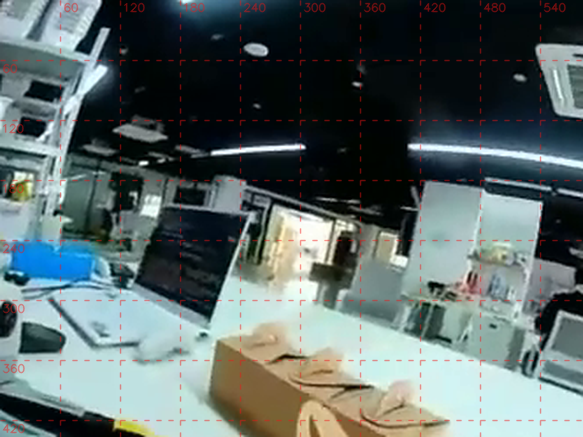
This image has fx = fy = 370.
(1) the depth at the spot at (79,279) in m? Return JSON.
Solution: {"estimate_m": 0.94}
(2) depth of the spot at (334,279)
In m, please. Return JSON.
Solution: {"estimate_m": 5.19}
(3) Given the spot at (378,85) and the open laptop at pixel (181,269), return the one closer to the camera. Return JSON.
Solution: {"estimate": "open laptop at pixel (181,269)"}
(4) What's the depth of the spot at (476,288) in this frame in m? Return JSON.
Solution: {"estimate_m": 3.60}
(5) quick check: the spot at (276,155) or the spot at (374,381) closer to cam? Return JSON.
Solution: {"estimate": "spot at (374,381)"}
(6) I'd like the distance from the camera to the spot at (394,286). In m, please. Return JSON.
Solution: {"estimate_m": 3.27}
